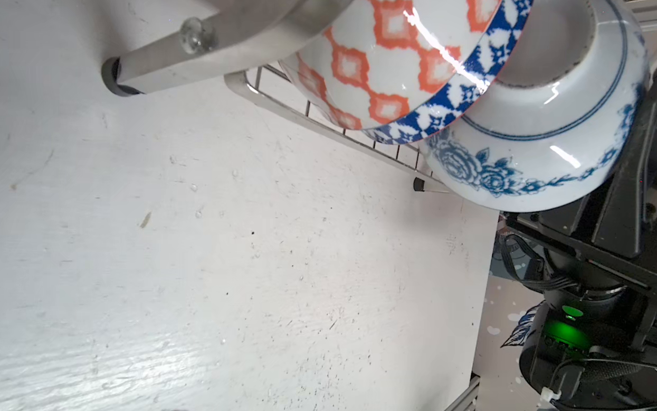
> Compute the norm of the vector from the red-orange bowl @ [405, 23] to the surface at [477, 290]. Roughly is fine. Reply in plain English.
Between the red-orange bowl @ [405, 23] and the surface at [477, 290], the distance is 0.64 metres.
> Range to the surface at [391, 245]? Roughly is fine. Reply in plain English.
In camera coordinates, the surface at [391, 245] has a depth of 0.39 metres.
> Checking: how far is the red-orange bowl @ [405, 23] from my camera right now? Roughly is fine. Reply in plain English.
Judging by eye, the red-orange bowl @ [405, 23] is 0.12 metres from the camera.
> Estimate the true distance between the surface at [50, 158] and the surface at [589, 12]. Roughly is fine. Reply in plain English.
The surface at [50, 158] and the surface at [589, 12] are 0.23 metres apart.
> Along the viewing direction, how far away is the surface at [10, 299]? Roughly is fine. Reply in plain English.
Seen from the camera, the surface at [10, 299] lies at a depth of 0.16 metres.
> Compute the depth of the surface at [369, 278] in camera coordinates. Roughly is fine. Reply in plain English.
Relative to the camera, the surface at [369, 278] sits at a depth of 0.36 metres.
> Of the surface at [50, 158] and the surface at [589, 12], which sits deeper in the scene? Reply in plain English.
Of the surface at [50, 158] and the surface at [589, 12], the one with the larger depth is the surface at [50, 158].
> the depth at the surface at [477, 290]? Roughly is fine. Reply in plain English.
Measured from the camera, the surface at [477, 290] is 0.66 metres away.
